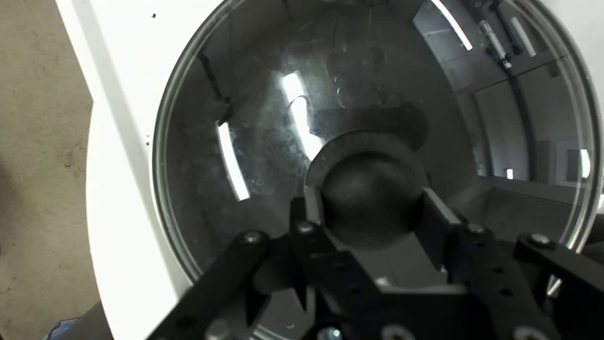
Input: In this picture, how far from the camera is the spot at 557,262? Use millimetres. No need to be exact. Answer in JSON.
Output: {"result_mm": 108}
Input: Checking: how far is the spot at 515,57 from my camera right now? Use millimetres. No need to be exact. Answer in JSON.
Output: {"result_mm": 204}
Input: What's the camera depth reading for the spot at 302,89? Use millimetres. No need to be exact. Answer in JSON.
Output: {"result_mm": 242}
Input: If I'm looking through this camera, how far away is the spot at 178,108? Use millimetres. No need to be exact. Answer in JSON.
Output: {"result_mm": 232}
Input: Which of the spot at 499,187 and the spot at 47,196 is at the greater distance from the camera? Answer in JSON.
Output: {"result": "spot at 47,196"}
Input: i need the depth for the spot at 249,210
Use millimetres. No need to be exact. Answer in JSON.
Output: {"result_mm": 253}
